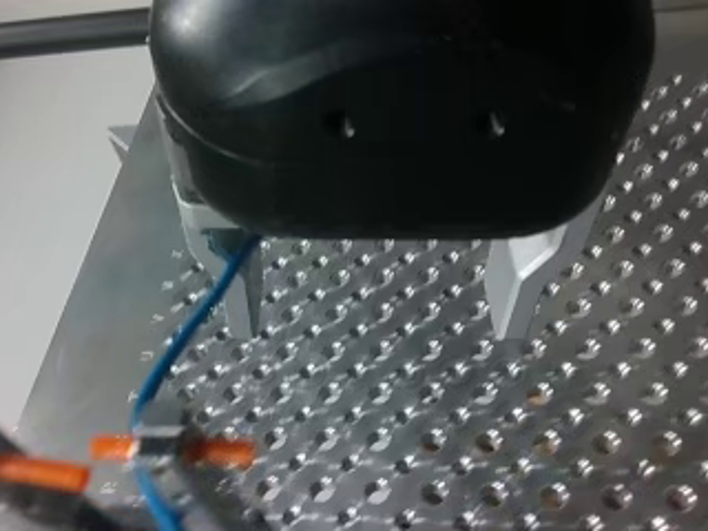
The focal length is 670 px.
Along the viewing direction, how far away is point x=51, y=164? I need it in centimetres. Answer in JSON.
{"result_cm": 155.1}
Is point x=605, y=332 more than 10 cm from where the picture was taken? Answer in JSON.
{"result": true}
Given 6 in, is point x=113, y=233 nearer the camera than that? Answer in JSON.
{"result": false}
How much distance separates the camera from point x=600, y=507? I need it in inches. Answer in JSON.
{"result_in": 8.9}
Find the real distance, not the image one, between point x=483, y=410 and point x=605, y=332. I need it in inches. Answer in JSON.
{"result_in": 2.3}
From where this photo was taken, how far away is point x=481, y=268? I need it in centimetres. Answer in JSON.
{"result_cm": 29.8}
